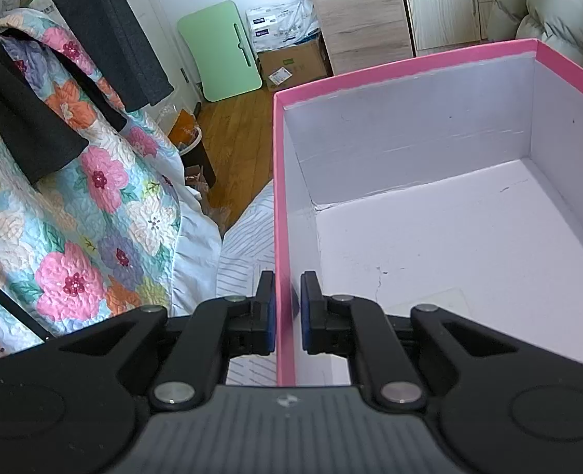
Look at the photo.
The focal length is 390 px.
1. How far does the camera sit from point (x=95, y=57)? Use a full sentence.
Point (x=95, y=57) has a depth from the camera of 71.6 centimeters.
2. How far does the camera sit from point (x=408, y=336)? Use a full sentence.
Point (x=408, y=336) has a depth from the camera of 9.1 centimeters.
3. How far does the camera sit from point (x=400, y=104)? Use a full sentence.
Point (x=400, y=104) has a depth from the camera of 24.7 centimeters.
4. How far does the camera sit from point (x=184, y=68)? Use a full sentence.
Point (x=184, y=68) has a depth from the camera of 215.3 centimeters.
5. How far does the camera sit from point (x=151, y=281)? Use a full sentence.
Point (x=151, y=281) has a depth from the camera of 94.1 centimeters.
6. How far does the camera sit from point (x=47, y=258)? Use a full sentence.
Point (x=47, y=258) has a depth from the camera of 58.3 centimeters.
